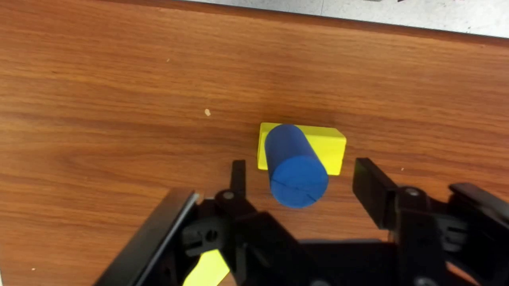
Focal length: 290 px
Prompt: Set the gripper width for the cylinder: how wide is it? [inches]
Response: 1.1 inches.

